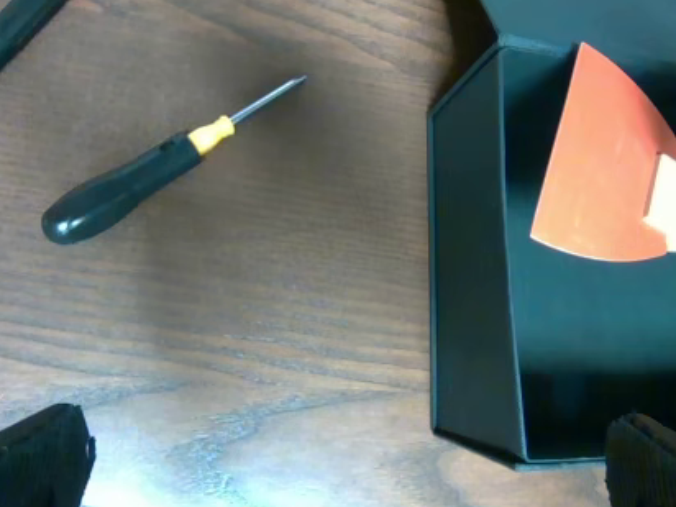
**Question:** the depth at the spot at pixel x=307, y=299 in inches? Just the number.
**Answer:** 10.9

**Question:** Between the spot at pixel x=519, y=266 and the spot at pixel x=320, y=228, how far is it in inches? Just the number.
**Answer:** 4.7

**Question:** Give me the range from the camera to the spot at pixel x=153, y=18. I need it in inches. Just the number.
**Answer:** 11.1

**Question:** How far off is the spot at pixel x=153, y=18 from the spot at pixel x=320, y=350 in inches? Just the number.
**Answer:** 7.7

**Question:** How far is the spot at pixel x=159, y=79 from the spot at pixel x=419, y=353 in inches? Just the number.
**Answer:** 7.8

